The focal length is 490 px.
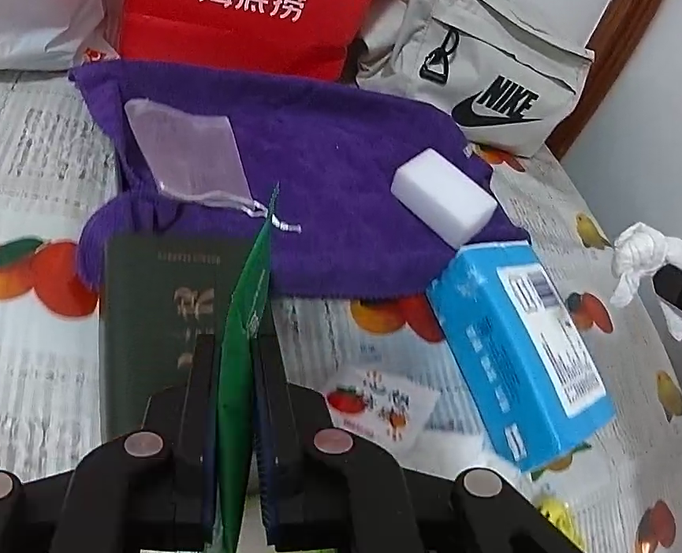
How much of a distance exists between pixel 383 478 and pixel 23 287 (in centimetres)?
24.2

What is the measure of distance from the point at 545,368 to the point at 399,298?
0.119 metres

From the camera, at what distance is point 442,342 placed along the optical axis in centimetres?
35.0

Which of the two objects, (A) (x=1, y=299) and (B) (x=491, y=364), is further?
(B) (x=491, y=364)

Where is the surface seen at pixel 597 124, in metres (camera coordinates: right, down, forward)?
(0.468, -0.247, 0.742)

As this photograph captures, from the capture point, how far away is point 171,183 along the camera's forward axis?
0.295 meters

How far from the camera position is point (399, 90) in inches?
19.52

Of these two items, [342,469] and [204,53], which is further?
[204,53]

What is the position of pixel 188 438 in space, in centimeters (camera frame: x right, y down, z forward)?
(-2.5, 2.8, 7.7)

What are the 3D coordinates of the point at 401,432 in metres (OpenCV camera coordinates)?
(0.036, 0.085, 0.255)

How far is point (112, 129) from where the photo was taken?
283 millimetres

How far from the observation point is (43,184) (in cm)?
27.2

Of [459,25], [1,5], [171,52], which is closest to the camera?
[1,5]

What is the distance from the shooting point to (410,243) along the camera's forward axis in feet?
1.239

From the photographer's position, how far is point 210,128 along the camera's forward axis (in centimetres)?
35.8

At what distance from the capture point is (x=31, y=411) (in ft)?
0.643

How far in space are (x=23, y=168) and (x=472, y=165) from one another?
385 mm

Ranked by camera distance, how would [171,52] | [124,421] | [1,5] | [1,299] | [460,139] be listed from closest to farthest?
[124,421] → [1,299] → [1,5] → [171,52] → [460,139]

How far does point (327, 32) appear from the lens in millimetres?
422

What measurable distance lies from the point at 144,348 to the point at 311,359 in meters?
0.127

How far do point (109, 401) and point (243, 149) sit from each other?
254 millimetres

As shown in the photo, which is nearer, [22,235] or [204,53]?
[22,235]

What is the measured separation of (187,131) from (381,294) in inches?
7.41
